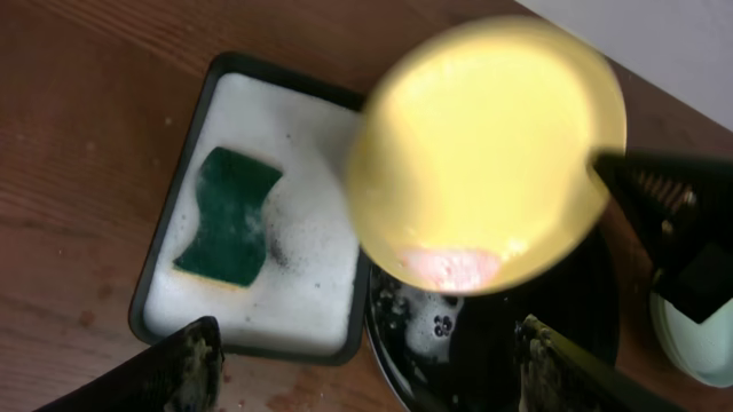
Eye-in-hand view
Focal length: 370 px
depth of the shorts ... no shorts visible
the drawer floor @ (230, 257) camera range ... not found
green sponge in frame ... true
plate position in the image ... (487, 149)
farther one between the spot at (191, 262) and the spot at (116, 383) ... the spot at (191, 262)
the tray @ (321, 263) z-depth ... 36.3 cm
